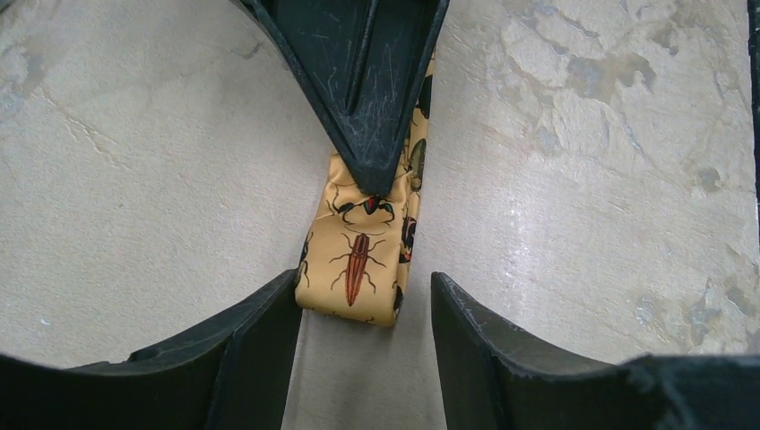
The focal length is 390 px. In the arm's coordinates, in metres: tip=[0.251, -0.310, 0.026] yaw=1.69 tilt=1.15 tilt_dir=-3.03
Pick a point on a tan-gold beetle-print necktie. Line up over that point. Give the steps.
Tan-gold beetle-print necktie: pixel (352, 281)
Where the gripper would land: (365, 280)
Gap right in the picture ≈ -0.003 m
Gap up in the picture ≈ -0.004 m
Picture right, in the arm's axes = (cos(yaw), sin(yaw)) = (cos(1.69), sin(1.69)) = (-0.119, 0.993)
Picture up, in the arm's axes = (-sin(yaw), cos(yaw)) = (-0.993, -0.119)
Move = gap right * picture right + gap up * picture up = -0.003 * (-0.119, 0.993) + (-0.004) * (-0.993, -0.119) = (0.004, -0.003) m
Target = tip + move = (0.251, -0.310) + (0.004, -0.003) = (0.255, -0.313) m
Distance to move = sqrt(0.004^2 + (-0.003)^2) = 0.005 m
Lined up before the move (within 0.02 m)? 0.005 < 0.02, so yes
